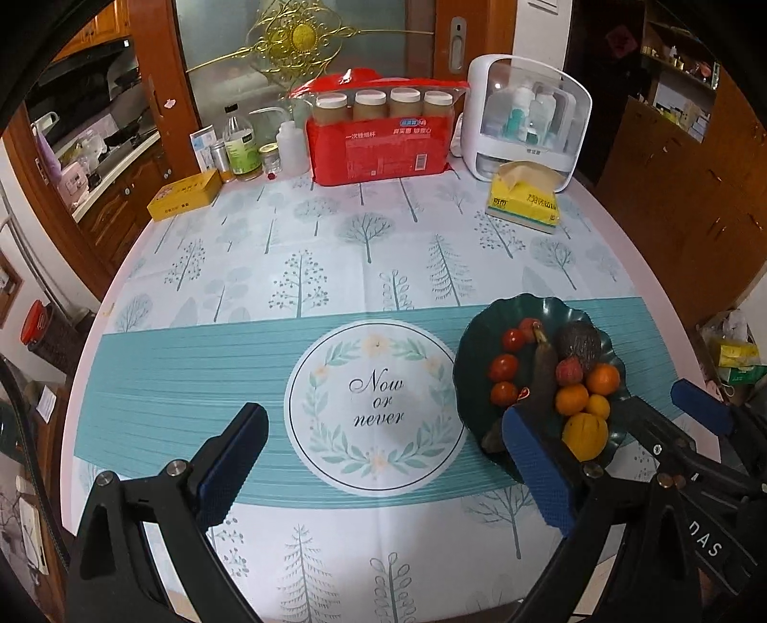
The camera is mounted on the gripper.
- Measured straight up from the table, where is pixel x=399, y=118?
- 140 millimeters.
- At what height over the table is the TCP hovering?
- 169 millimeters.
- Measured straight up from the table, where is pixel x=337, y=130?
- 128 millimeters.
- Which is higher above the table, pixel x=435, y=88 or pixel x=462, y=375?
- Pixel x=435, y=88.
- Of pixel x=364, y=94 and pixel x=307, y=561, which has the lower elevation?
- Pixel x=307, y=561.
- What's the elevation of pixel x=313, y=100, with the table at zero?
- 189 millimeters.
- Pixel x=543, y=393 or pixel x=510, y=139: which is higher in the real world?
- Pixel x=510, y=139.
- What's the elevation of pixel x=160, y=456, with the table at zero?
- 0 millimeters.
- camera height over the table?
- 297 millimeters.
